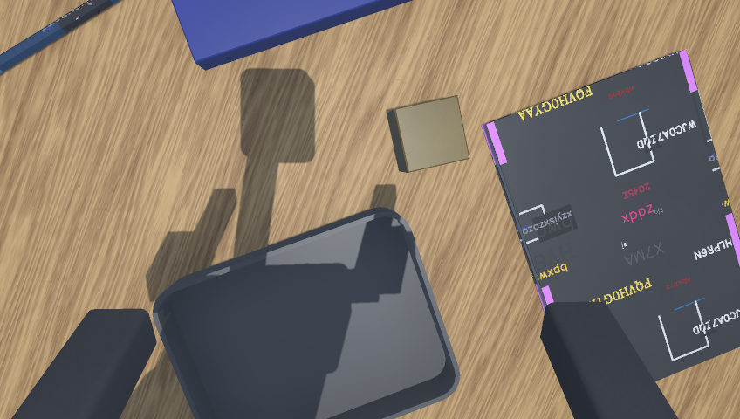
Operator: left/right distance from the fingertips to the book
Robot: 190 millimeters to the right
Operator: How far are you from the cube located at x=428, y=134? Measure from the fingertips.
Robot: 240 millimeters
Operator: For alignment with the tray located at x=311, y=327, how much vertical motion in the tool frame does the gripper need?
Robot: 184 millimeters down
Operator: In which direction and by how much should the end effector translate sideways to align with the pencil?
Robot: 195 millimeters to the left
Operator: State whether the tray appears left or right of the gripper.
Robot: Left
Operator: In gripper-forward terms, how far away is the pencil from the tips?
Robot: 266 millimeters
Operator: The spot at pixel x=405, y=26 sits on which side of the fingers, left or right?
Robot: Right
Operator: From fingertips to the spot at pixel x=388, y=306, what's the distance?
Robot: 279 millimeters
